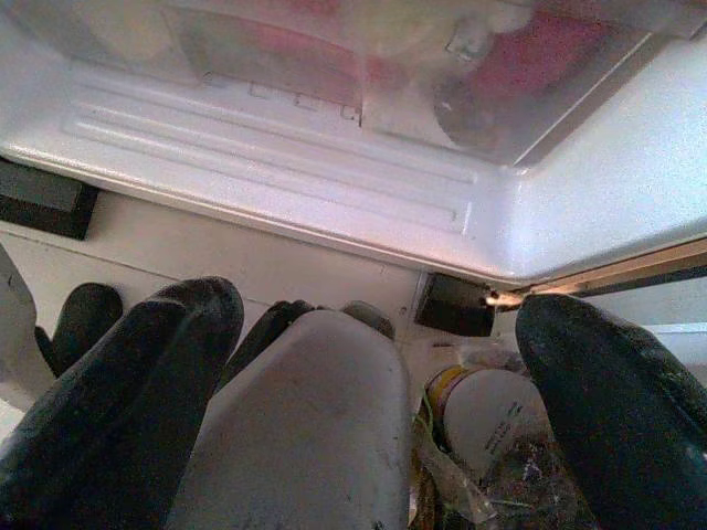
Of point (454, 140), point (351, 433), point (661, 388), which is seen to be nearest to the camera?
point (661, 388)

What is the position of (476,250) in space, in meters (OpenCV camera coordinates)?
(0.121, -0.009, 0.440)

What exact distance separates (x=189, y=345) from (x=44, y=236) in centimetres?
60.9

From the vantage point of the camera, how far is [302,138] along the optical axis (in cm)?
42.9

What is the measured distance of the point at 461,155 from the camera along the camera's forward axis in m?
0.427

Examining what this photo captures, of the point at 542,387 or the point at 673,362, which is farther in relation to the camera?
the point at 542,387

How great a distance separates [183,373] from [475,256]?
396 mm

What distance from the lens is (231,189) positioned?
45.1cm

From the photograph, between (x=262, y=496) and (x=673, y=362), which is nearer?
(x=673, y=362)

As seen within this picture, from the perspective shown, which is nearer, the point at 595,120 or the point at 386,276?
the point at 595,120

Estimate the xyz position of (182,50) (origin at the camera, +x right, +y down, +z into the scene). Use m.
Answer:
(-0.162, -0.200, 0.429)

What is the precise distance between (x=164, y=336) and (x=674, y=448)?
74 mm

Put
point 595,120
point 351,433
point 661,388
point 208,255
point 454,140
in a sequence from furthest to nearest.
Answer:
point 208,255
point 454,140
point 595,120
point 351,433
point 661,388

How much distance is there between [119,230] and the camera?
55.7 centimetres

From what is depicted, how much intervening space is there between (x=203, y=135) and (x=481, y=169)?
10.66 inches

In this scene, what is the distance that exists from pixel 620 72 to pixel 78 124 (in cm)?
48.0

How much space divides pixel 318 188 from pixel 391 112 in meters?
0.100

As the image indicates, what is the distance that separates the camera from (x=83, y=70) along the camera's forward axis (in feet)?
1.454

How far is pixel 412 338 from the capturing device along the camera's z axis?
52.9cm

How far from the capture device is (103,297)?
543 mm

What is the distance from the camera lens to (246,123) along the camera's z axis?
0.432 meters

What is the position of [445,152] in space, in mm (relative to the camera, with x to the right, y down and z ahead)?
(88, -101, 428)

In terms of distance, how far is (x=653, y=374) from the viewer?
6.5 centimetres
